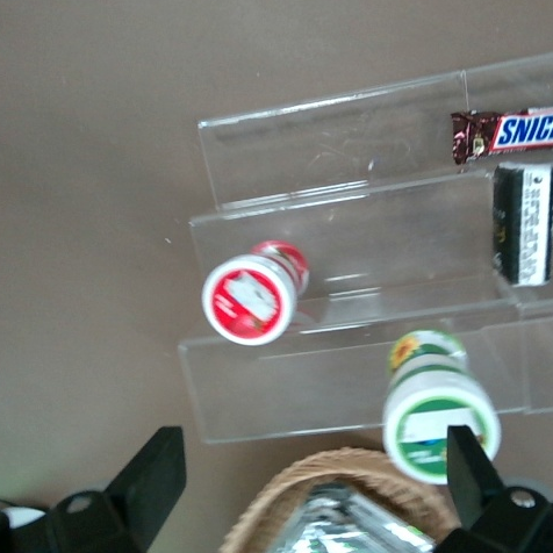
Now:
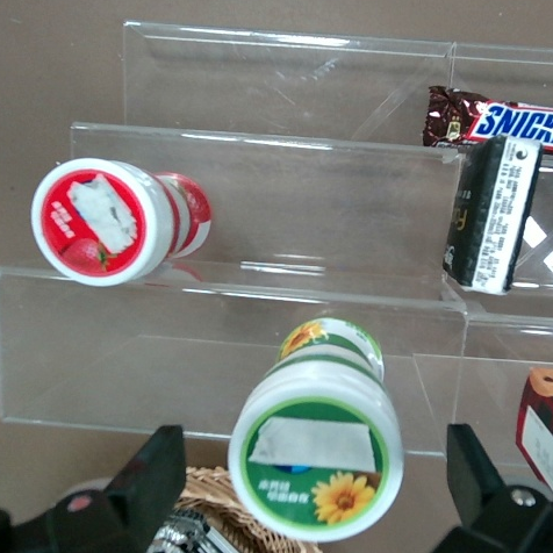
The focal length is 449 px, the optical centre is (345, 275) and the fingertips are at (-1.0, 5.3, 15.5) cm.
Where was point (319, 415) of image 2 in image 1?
[438, 407]
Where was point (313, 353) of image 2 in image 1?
[419, 366]
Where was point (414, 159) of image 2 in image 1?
[451, 185]
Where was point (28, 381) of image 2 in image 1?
[218, 414]
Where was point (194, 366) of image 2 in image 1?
[328, 382]
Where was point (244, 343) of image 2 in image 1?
[359, 358]
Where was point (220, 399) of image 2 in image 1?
[350, 401]
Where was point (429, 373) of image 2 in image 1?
[501, 352]
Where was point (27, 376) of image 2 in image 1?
[217, 411]
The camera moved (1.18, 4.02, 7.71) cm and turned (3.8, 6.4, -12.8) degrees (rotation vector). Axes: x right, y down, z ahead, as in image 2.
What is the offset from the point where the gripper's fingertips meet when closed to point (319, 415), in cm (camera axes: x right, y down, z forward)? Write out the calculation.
Match in image 1: (438, 407)
Lens distortion: small
With the camera's turn undone = (438, 407) rotated by (-3.8, -6.4, 12.8) degrees = (354, 450)
Shift in x = 354 - 319 = 35 px
Pixels from centre = 354 - 345 = 9 px
Depth = (focal length * move right - pixels from centre * move ahead) / shift = (449 * 1.18 - 9 * 7.71) / 35 = (529.82 - 69.39) / 35 = 460.43 / 35 = 13.2 cm
Right of the camera = (x - centre x) * depth / focal length = (319 - 345) * 13.2 / 449 = -0.8 cm
Down from the camera = (y - centre y) * depth / focal length = (415 - 275) * 13.2 / 449 = 4.1 cm
From the fingertips = (right, down, depth) - fingertips = (-0.8, 4.1, 13.2) - (-1.0, 5.3, 15.5) = (0.2, -1.2, -2.3) cm
If I closed now, would that point be between the fingertips? maybe
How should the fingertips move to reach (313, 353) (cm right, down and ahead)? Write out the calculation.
Match in image 1: (419, 366)
Lens distortion: small
With the camera's turn undone = (419, 366) rotated by (-3.8, -6.4, 12.8) degrees = (344, 405)
Shift in y = 405 - 353 = 52 px
Pixels from centre = 405 - 275 = 130 px
Depth = (focal length * move down - pixels from centre * move ahead) / shift = (449 * 4.02 - 130 * 7.71) / 52 = (1804.98 - 1002.3) / 52 = 802.68 / 52 = 15.4 cm
Right of the camera = (x - centre x) * depth / focal length = (313 - 345) * 15.4 / 449 = -1.1 cm
Down from the camera = (y - centre y) * depth / focal length = (353 - 275) * 15.4 / 449 = 2.7 cm
From the fingertips = (right, down, depth) - fingertips = (-1.1, 2.7, 15.4) - (-1.0, 5.3, 15.5) = (-0.1, -2.6, -0.1) cm
If I closed now, would that point be between the fingertips? no
